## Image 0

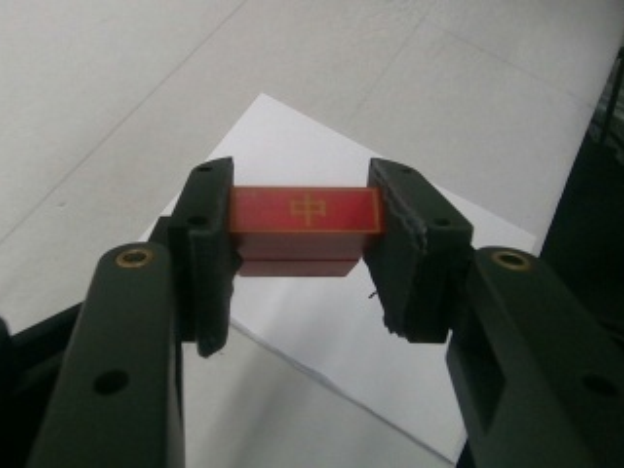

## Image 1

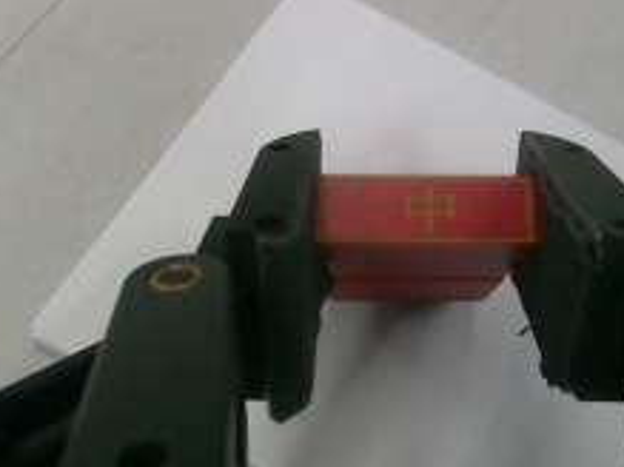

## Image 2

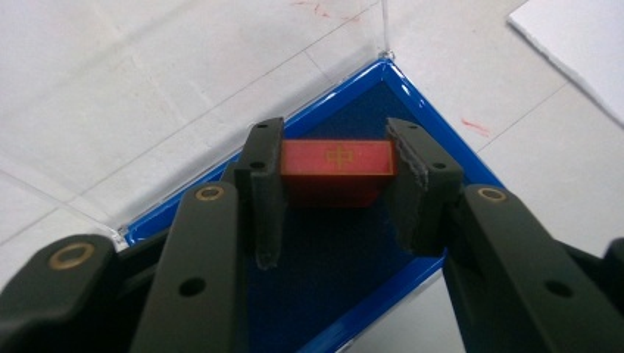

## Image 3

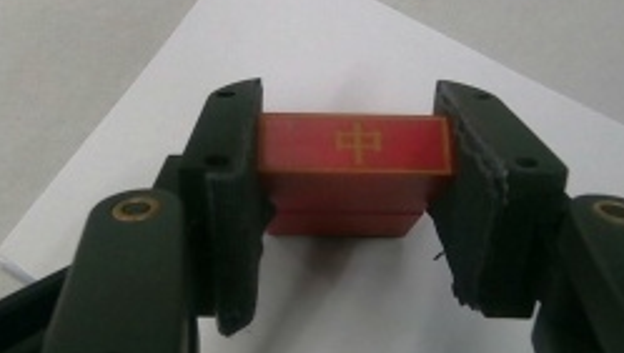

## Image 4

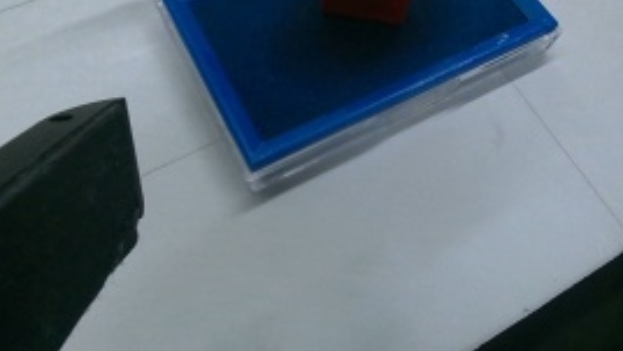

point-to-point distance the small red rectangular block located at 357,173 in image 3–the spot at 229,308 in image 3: 1.3 inches.
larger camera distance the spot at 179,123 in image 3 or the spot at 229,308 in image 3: The spot at 179,123 in image 3.
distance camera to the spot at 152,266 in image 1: 3.2 inches.
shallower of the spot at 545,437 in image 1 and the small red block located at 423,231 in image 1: The small red block located at 423,231 in image 1.
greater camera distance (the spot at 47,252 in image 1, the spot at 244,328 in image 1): The spot at 47,252 in image 1.
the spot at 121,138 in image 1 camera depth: 5.8 inches.
